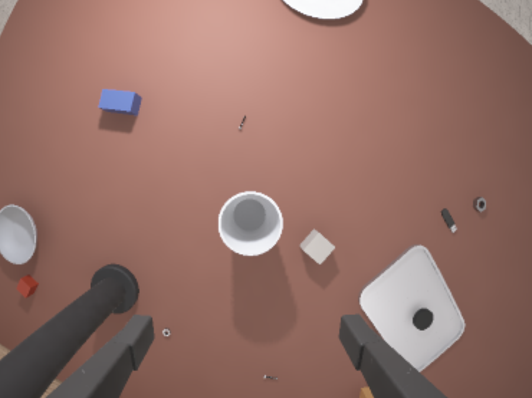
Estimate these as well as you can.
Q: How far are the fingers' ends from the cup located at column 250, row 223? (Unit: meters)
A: Around 0.395 meters, I'd say.
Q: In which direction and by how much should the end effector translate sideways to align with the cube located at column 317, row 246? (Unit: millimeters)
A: Close to 110 millimeters to the right.
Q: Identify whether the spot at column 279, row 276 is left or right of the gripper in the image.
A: It's right for the spot at column 279, row 276.
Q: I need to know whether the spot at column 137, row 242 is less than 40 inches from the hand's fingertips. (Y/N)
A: Y.
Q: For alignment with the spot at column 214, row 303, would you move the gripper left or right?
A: I'm going with left.
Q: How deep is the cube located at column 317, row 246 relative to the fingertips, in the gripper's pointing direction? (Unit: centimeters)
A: I'd say 36.1 centimeters.
